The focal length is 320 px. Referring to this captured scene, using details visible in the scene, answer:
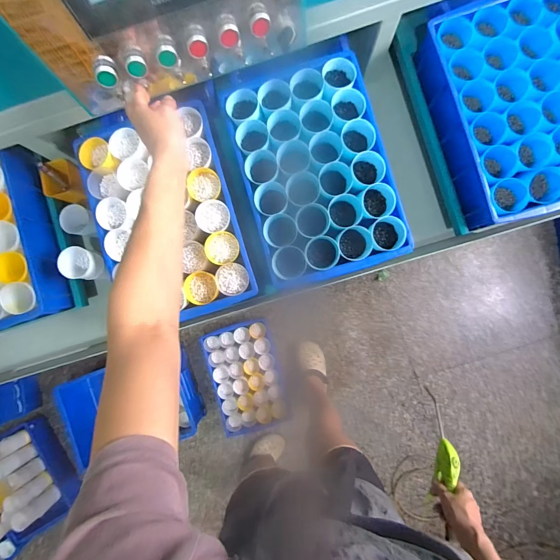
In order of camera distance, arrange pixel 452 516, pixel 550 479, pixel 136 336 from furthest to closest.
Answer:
1. pixel 550 479
2. pixel 452 516
3. pixel 136 336

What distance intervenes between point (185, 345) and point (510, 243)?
52.98 inches

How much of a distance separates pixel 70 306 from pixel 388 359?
107.3 cm

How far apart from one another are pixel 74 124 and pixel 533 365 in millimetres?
1652

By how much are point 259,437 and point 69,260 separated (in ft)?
3.391

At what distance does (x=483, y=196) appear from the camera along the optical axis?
1.939 ft

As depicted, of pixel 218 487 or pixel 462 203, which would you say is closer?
pixel 462 203

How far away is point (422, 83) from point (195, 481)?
4.865ft

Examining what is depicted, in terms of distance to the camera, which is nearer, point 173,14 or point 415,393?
point 173,14

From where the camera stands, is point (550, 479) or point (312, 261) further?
point (550, 479)

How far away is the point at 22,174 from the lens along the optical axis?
655 millimetres

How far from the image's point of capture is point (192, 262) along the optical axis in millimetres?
621

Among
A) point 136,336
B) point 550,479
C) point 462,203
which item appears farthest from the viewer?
point 550,479

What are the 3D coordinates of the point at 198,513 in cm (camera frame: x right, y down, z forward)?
(-32.1, 91.7, 123.9)

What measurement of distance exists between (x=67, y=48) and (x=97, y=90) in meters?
0.063

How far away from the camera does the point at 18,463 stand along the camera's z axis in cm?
115.6

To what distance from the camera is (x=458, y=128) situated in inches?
23.96

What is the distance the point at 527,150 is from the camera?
0.605 m

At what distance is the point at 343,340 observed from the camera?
126.6 centimetres

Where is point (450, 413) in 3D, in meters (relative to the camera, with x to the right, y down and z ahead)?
(0.654, 0.515, 1.213)

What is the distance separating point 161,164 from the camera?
391 millimetres

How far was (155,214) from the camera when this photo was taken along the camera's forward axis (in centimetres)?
37.1

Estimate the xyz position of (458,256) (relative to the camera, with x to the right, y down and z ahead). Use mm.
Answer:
(717, -94, 1268)
